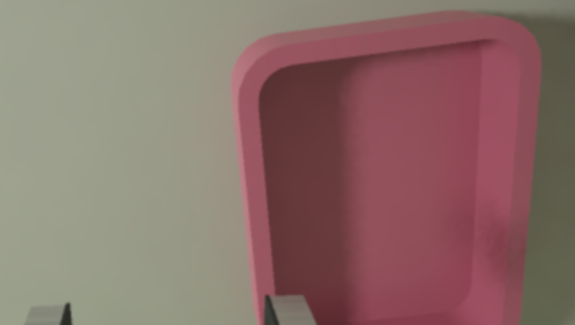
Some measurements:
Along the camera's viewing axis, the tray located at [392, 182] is 26 centimetres out.
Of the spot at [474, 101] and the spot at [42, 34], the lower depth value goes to the spot at [42, 34].
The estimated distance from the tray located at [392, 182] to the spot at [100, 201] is 13 centimetres.
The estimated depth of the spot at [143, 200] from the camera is 25 centimetres.
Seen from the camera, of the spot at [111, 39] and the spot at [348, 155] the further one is the spot at [348, 155].
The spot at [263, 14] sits 23 centimetres from the camera.
